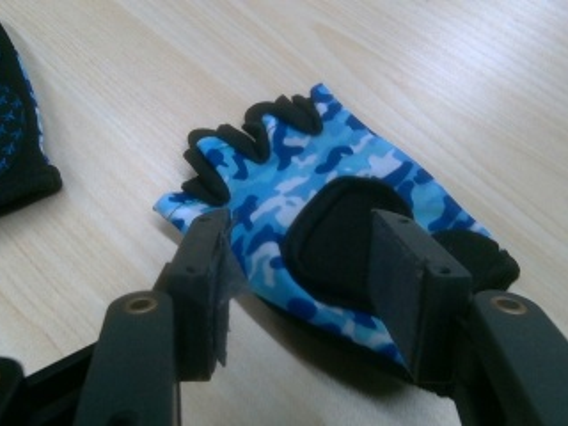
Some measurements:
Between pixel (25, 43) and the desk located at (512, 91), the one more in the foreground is pixel (25, 43).
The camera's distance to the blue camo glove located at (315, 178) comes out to 146 millimetres.
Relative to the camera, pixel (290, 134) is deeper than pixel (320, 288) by 35 millimetres.
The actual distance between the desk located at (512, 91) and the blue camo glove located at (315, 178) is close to 126 millimetres.
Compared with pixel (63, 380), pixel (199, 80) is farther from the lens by 116 millimetres.
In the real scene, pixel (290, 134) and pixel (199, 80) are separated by 54 millimetres, point to point.
